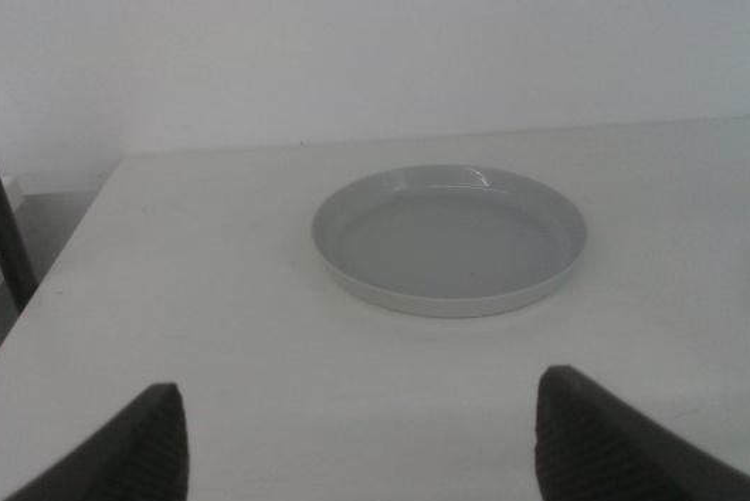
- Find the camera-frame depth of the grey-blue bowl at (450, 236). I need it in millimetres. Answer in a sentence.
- The camera sees the grey-blue bowl at a depth of 467 mm.
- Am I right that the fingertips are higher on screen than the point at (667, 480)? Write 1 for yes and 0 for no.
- 1.
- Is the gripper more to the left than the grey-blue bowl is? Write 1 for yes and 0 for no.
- 1
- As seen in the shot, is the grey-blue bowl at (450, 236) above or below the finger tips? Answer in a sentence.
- The grey-blue bowl at (450, 236) appears above the finger tips in the shot.
